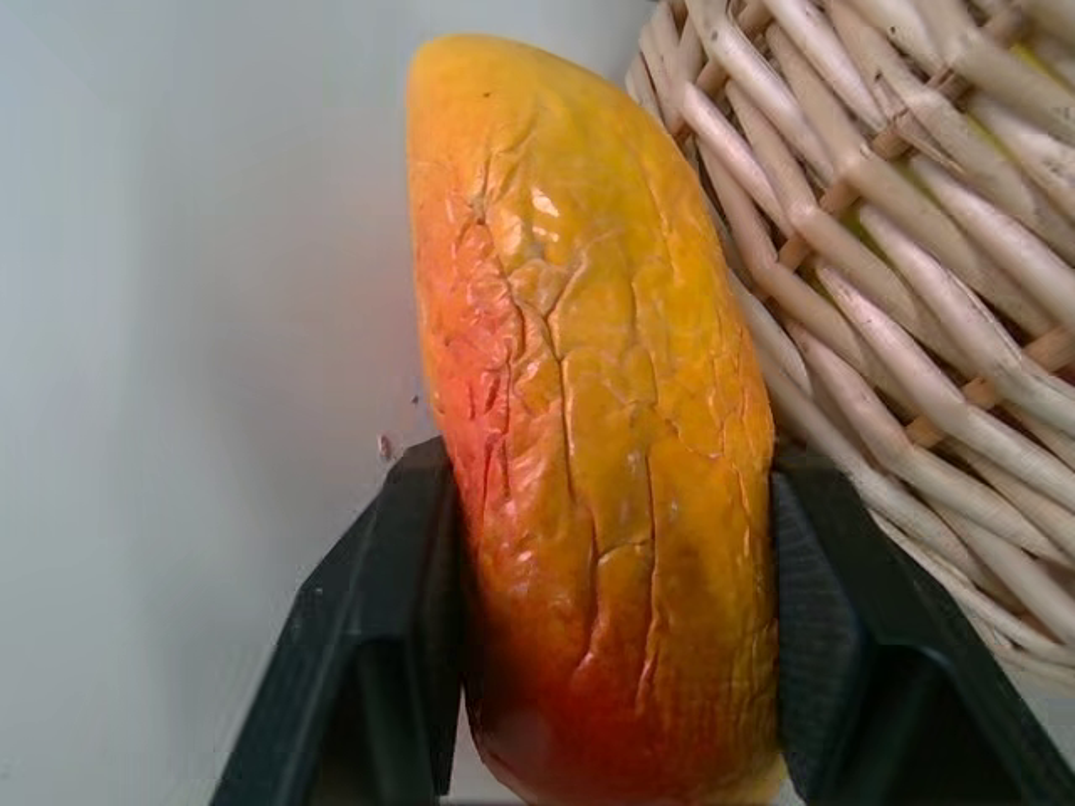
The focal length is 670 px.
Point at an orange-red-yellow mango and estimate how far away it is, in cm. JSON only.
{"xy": [598, 398], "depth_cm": 6.8}
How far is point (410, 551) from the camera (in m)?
0.064
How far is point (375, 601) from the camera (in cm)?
6.0
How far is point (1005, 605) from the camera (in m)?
0.091
